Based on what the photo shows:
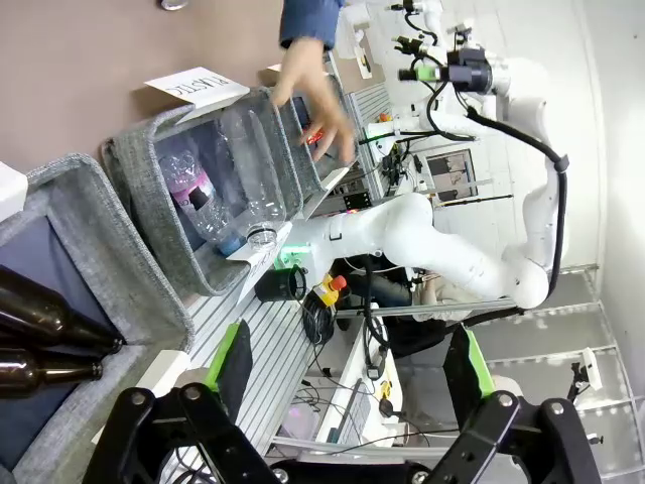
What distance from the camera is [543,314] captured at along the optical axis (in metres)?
2.979

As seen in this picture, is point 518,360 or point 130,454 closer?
point 130,454

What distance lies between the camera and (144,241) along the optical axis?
40.9cm

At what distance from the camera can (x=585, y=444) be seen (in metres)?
0.074

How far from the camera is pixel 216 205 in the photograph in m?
0.507

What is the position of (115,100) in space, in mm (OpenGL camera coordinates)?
(-268, 190, -393)

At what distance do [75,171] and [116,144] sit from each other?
0.311 ft

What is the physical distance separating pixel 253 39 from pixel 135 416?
797 mm

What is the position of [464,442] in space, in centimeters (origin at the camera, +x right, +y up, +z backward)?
(3.7, -5.1, -8.2)

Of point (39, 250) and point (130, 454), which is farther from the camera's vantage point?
point (39, 250)

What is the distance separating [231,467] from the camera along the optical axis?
73mm

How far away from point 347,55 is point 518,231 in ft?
8.120

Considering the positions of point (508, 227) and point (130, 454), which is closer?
point (130, 454)

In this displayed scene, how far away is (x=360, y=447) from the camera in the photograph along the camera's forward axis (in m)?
0.733

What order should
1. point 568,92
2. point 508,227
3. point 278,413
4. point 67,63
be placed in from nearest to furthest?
1. point 67,63
2. point 278,413
3. point 568,92
4. point 508,227

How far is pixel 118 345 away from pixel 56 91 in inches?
11.76

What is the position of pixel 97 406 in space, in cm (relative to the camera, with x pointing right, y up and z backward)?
(-23.4, -16.5, -30.3)

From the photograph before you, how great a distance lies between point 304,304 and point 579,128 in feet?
10.137

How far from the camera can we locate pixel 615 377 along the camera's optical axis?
2103mm

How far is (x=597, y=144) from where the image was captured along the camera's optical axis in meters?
2.592

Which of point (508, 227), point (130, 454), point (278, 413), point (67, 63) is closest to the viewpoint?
point (130, 454)

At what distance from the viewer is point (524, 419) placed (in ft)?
0.306

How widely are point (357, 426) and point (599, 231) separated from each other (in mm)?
3349
